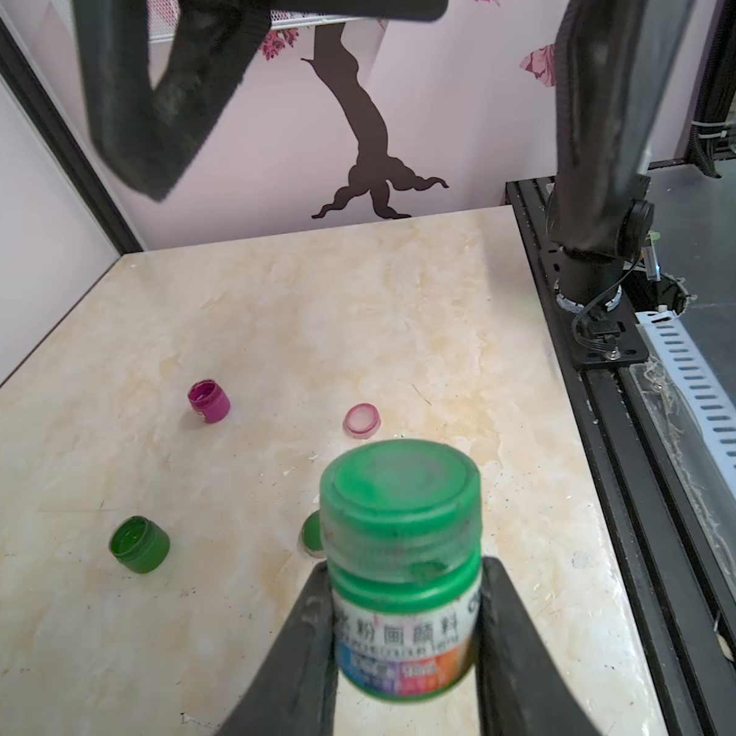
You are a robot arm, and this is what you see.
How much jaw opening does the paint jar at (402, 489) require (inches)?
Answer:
1 in
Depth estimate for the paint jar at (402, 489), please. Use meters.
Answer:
0.08 m
